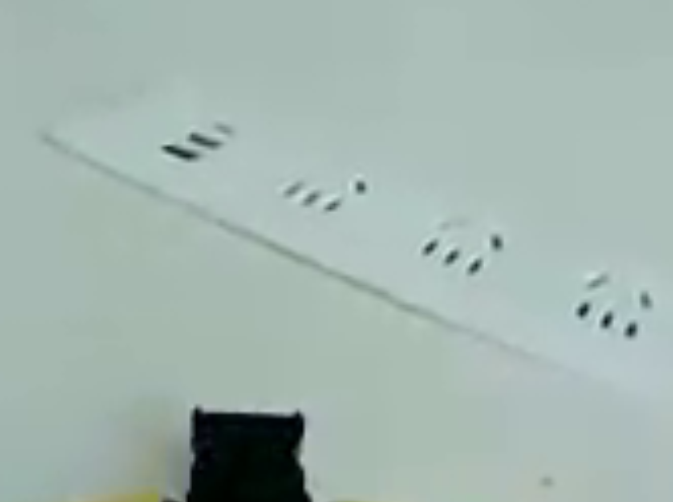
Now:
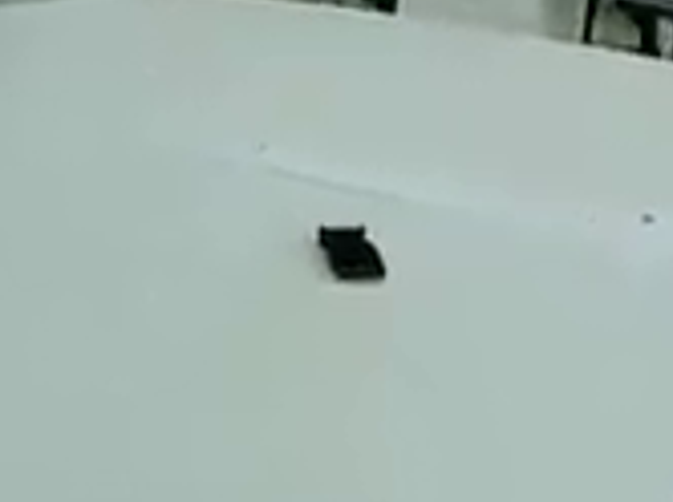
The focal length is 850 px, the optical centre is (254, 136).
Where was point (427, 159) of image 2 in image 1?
[485, 160]
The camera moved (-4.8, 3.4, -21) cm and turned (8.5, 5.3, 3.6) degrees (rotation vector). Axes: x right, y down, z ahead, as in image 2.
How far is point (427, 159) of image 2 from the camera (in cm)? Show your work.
Match in image 1: (485, 160)
Lens distortion: small
With the camera's turn undone = (485, 160) rotated by (-8.5, -5.3, -3.6) degrees = (410, 274)
Disparity in y = 274 - 159 = 115 px
Pixels from centre = 274 - 136 = 138 px
Depth = (focal length * move down - pixels from centre * move ahead) / disparity = (850 * 3.4 - 138 * (-21)) / 115 = (2890 - (-2898)) / 115 = 5788 / 115 = 50.3 cm
